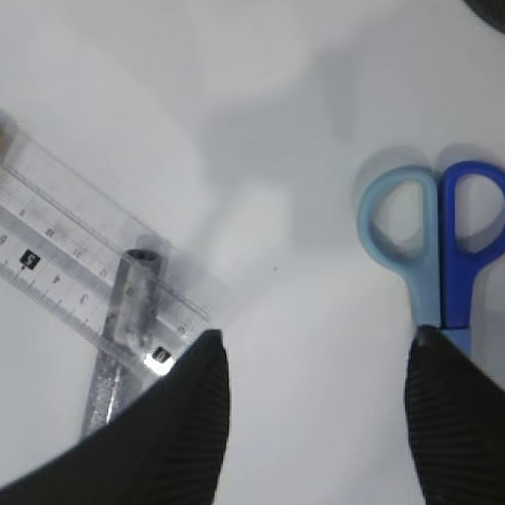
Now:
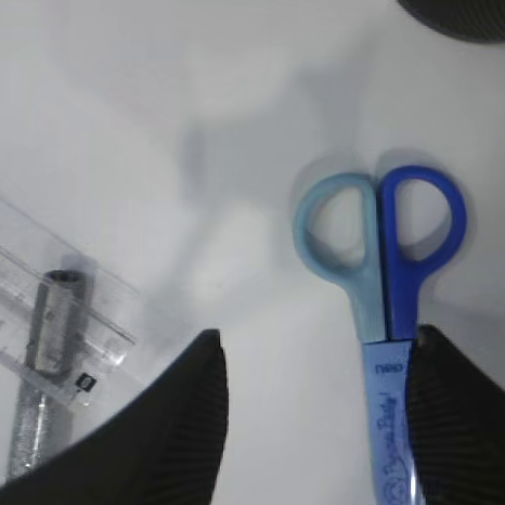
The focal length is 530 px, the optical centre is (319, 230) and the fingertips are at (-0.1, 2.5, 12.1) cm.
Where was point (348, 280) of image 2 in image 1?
[407, 269]
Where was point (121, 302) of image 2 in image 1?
[194, 280]
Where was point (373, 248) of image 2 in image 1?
[432, 240]
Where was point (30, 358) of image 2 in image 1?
[110, 330]
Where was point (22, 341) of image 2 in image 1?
[102, 315]
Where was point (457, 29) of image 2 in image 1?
out of view
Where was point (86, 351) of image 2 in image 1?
[161, 325]
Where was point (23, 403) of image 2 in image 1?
[100, 374]
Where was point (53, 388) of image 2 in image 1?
[130, 359]
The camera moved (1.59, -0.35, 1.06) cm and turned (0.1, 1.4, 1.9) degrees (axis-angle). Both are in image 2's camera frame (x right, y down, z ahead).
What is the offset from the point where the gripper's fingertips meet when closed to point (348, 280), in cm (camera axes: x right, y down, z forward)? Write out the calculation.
Same point in image 1: (407, 269)
Lens distortion: small
Without the rotation = (407, 269) rotated by (-0.1, -1.4, -1.9) degrees = (395, 267)
Disparity in x = 395 - 348 = 47 px
Pixels from centre = 395 - 319 = 76 px
Depth = (focal length * move right - pixels from centre * move ahead) / disparity = (530 * 1.59 - 76 * 1.06) / 47 = (842.7 - 80.56) / 47 = 762.14 / 47 = 16.2 cm
Right of the camera = (x - centre x) * depth / focal length = (348 - 319) * 16.2 / 530 = 0.9 cm
Down from the camera = (y - centre y) * depth / focal length = (280 - 230) * 16.2 / 530 = 1.5 cm
From the fingertips = (right, down, depth) - fingertips = (0.9, 1.5, 16.2) - (-0.1, 2.5, 12.1) = (1.0, -1.0, 4.1) cm
Between the fingers? no
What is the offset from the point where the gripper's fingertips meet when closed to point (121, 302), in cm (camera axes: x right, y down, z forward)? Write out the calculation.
Same point in image 1: (194, 280)
Lens distortion: small
Without the rotation = (194, 280) rotated by (-0.1, -1.4, -1.9) degrees = (182, 286)
Disparity in x = 182 - 121 = 61 px
Pixels from centre = 182 - 319 = -137 px
Depth = (focal length * move right - pixels from centre * move ahead) / disparity = (530 * 1.59 - (-137) * 1.06) / 61 = (842.7 - (-145.22)) / 61 = 987.92 / 61 = 16.2 cm
Right of the camera = (x - centre x) * depth / focal length = (121 - 319) * 16.2 / 530 = -6.1 cm
Down from the camera = (y - centre y) * depth / focal length = (302 - 230) * 16.2 / 530 = 2.2 cm
From the fingertips = (right, down, depth) - fingertips = (-6.1, 2.2, 16.2) - (-0.1, 2.5, 12.1) = (-6.0, -0.3, 4.1) cm
Between the fingers? no
